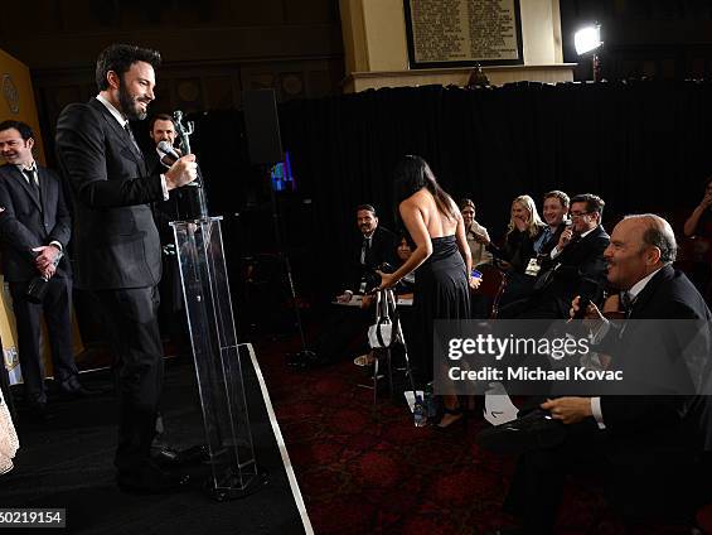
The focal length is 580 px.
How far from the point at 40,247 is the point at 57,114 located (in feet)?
12.6

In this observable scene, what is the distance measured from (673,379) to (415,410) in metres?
1.75

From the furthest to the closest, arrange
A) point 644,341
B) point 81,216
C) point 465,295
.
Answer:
point 465,295 > point 81,216 > point 644,341

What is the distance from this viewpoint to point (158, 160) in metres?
4.09

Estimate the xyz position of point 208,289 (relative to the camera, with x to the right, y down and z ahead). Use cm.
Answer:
(-54, 8, 211)

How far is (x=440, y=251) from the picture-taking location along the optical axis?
3.00 meters

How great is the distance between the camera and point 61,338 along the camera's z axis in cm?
360

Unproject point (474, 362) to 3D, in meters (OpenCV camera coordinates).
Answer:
(0.72, 0.58, 3.47)

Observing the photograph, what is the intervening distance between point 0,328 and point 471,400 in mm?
3063

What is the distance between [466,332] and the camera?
10.3 feet

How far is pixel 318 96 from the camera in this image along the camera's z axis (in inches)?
283

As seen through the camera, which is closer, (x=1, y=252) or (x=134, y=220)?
(x=134, y=220)

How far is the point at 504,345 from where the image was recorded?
353 cm

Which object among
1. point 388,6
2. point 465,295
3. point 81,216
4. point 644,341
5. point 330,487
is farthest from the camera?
point 388,6

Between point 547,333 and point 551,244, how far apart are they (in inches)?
40.1

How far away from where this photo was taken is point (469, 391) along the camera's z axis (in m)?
3.24

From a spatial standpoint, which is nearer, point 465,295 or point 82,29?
point 465,295

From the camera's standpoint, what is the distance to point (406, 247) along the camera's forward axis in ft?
14.2

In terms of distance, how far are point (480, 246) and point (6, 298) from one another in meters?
3.71

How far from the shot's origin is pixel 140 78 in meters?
2.09

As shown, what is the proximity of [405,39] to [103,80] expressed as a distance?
4.77 meters

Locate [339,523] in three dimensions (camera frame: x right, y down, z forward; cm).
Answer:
(-7, 103, 232)
